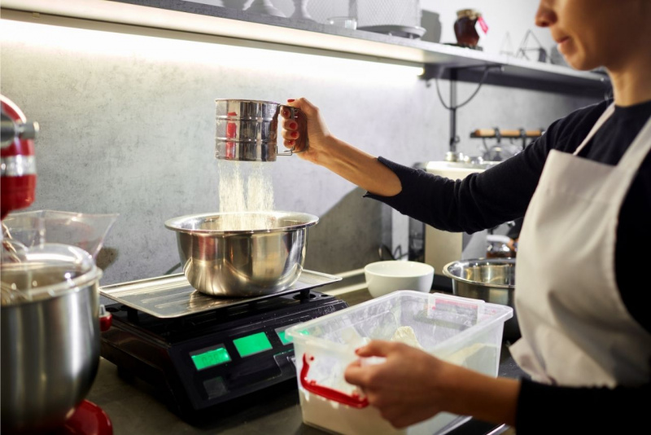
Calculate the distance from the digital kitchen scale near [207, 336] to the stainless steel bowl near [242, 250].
approx. 0.14 m
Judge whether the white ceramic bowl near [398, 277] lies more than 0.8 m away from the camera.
yes
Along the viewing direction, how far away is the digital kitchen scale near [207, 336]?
approx. 1.34 m
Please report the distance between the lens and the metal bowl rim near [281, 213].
approx. 1.58 m
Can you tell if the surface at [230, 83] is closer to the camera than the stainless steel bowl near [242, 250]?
no
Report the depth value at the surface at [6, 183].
approx. 1.08 m
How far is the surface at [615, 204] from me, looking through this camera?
approx. 1.10 m
